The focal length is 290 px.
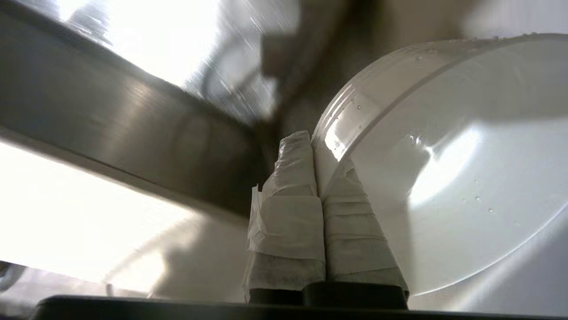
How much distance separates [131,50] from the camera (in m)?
0.355

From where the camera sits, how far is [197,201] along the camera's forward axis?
0.229m

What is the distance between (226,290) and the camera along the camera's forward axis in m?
0.270

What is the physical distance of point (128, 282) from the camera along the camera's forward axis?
24.4cm

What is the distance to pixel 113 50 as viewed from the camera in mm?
350

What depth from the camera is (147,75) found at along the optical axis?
1.222ft

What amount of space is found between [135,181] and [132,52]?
225 mm

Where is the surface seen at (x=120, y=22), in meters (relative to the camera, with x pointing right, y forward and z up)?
(-0.197, 0.339, 0.166)

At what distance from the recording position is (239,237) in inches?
9.64

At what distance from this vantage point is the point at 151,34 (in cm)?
35.0

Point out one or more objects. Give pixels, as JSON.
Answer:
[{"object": "white bowl", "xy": [447, 178]}]

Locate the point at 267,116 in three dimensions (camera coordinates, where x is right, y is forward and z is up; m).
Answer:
(-0.027, 0.431, 0.068)
